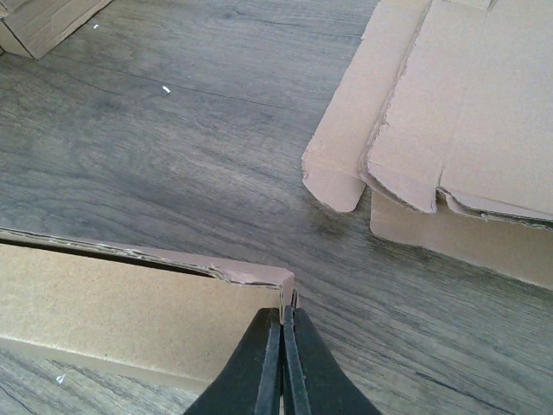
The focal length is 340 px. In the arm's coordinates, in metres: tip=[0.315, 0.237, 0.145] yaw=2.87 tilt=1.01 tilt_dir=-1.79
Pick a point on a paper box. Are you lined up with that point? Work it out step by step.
Paper box: pixel (446, 133)
Going straight down, the gripper lands at: (280, 329)
Error right in the image ≈ 0.131 m
Error up in the image ≈ 0.185 m
Image right, in the arm's axes = (cos(yaw), sin(yaw)) = (cos(2.87), sin(2.87)) = (-0.963, 0.268)
Image up, in the arm's axes = (-sin(yaw), cos(yaw)) = (-0.268, -0.963)
Move = error right × image right + error up × image up = 0.131 × (-0.963, 0.268) + 0.185 × (-0.268, -0.963) = (-0.176, -0.143) m
Goal = tip + move = (0.315, 0.237) + (-0.176, -0.143) = (0.139, 0.094) m
Distance to move = √((-0.176)² + (-0.143)²) = 0.227 m
Lined up (within 0.02 m)? 0.227 ≥ 0.02, so no
